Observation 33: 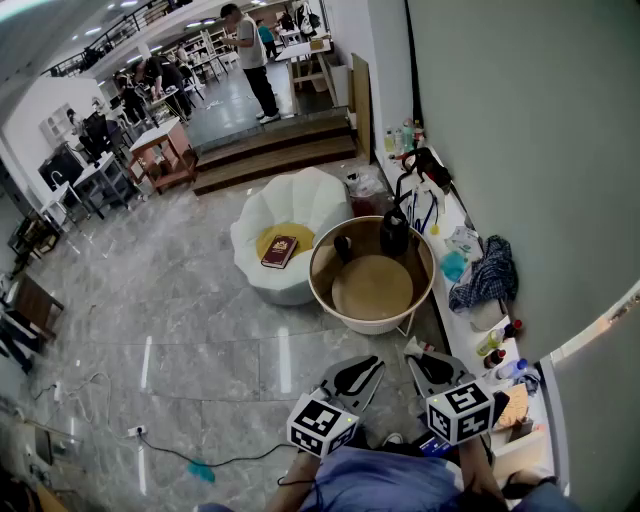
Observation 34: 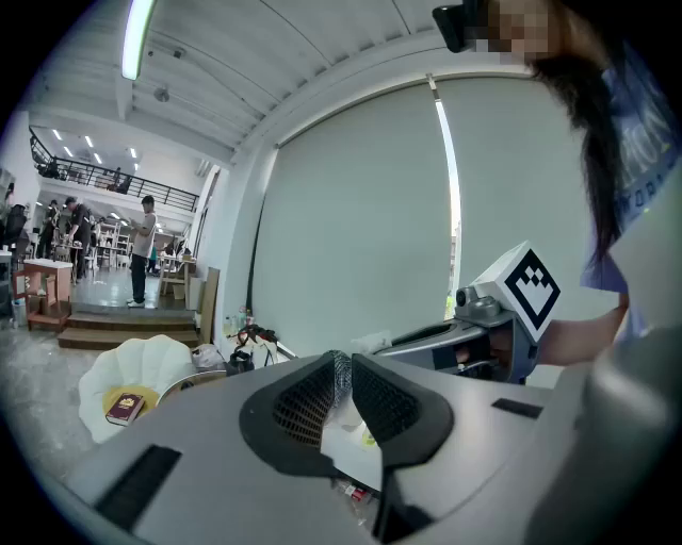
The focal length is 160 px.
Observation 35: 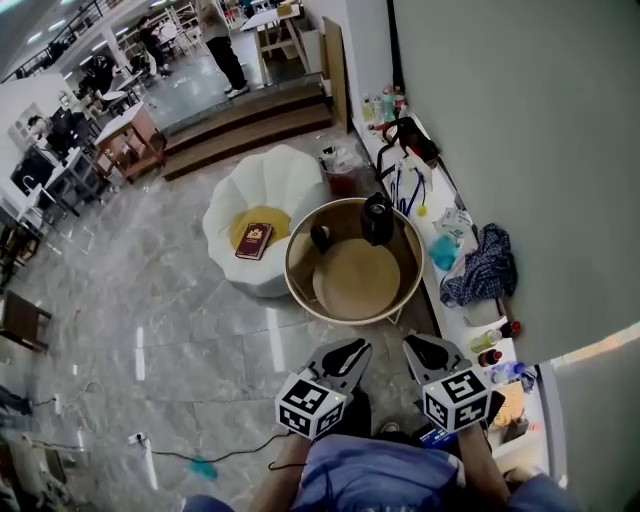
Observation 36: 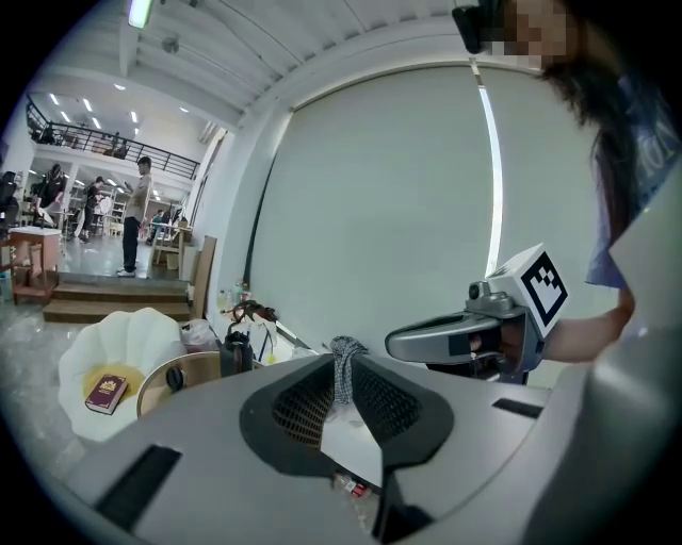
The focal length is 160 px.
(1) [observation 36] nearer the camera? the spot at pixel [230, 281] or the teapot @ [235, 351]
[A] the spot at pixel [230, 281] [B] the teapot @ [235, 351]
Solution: B
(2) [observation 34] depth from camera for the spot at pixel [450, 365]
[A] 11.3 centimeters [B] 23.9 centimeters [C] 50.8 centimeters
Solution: A
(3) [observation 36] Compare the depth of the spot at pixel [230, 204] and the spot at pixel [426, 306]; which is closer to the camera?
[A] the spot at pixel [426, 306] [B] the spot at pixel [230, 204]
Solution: A
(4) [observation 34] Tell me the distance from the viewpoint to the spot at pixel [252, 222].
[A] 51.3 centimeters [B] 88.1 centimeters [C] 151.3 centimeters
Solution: C
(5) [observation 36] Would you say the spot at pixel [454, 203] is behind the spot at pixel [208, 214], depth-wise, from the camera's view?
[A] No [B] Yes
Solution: A
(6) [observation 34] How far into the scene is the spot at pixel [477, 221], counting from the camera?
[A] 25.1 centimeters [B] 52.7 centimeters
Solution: B
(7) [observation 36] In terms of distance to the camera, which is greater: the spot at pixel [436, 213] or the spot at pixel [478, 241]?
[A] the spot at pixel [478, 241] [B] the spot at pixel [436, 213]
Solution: B
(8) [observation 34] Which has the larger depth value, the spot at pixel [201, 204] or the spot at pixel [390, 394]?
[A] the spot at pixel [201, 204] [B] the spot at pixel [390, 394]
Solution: A
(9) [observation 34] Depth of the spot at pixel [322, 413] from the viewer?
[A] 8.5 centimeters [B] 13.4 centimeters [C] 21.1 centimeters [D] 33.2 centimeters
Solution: A
